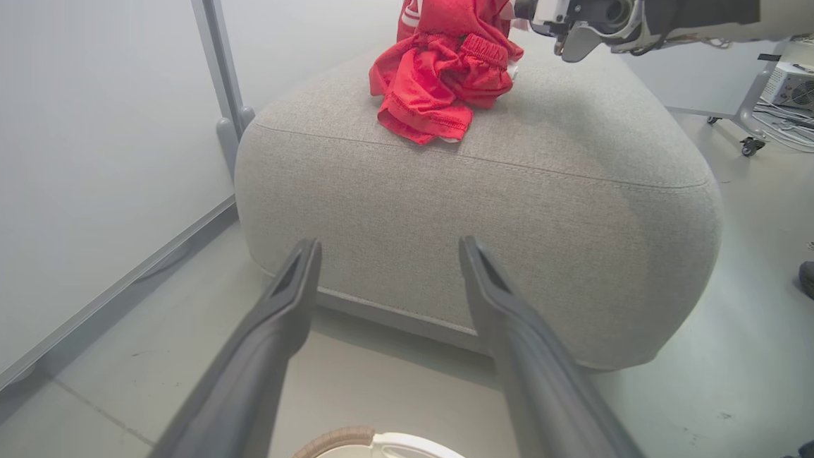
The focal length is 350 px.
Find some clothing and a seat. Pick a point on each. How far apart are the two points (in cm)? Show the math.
Clothing: at (438, 73), depth ~ 34.4 cm
Seat: at (474, 200), depth ~ 34.3 cm
Gap across the image ~ 13.3 cm
Depth gap = 34.4 - 34.3 = 0.1 cm
Total distance = sqrt(gap across the image**2 + depth gap**2) = sqrt(13.3**2 + 0.1**2) = 13.3 cm
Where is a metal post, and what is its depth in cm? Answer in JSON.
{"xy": [216, 45], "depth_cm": 65.2}
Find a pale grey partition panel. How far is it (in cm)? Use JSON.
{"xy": [51, 166], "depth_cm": 43.0}
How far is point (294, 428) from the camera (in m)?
0.45
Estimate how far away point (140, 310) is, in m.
0.61
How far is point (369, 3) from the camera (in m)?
1.22
